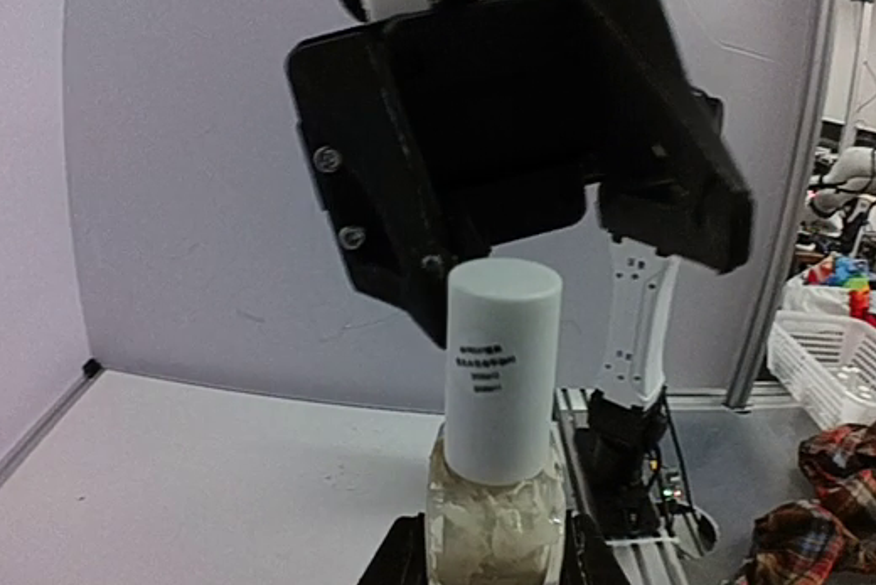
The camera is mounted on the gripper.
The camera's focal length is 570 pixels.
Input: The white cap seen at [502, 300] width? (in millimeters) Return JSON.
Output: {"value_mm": 15}
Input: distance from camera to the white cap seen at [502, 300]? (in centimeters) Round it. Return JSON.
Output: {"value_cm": 7}
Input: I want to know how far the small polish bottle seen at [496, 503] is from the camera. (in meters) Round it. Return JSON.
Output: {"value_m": 0.08}
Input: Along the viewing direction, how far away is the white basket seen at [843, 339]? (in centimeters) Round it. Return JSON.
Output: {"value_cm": 100}
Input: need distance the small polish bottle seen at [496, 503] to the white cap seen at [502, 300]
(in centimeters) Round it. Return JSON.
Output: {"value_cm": 3}
